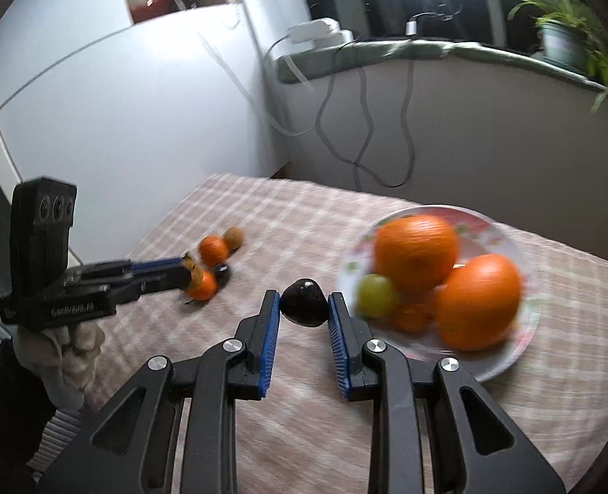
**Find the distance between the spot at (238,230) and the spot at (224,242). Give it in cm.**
approx. 2.3 centimeters

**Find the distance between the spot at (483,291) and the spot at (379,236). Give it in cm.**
approx. 9.1 centimeters

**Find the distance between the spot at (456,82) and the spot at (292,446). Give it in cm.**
approx. 58.5 centimeters

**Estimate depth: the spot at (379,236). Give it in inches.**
approx. 7.3 inches

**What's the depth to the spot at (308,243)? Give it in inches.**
approx. 11.3 inches

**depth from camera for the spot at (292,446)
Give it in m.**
approx. 0.138 meters

